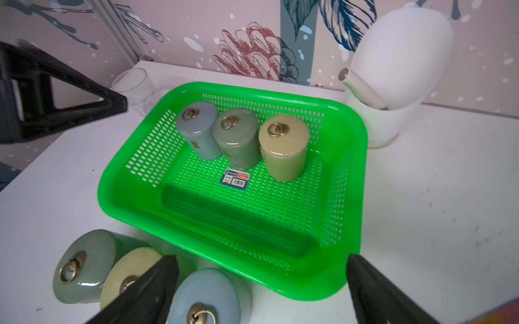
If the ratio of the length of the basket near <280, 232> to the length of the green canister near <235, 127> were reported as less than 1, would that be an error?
yes

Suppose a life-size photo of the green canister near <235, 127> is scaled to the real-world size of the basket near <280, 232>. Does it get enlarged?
yes

